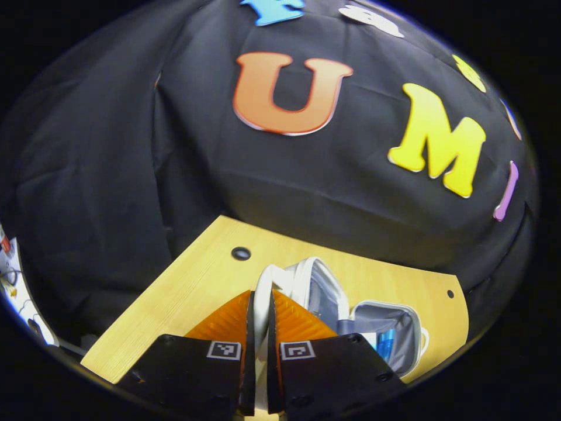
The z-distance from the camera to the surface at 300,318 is 3.7in.
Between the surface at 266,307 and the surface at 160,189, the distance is 22.2in.
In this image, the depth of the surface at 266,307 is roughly 4.4in.
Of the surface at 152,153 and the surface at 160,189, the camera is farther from the surface at 160,189.
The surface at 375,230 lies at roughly 18.7in from the camera.
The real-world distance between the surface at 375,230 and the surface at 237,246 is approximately 15.1in.
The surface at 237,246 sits 18.1in from the camera.
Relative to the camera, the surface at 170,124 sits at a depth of 16.1in.
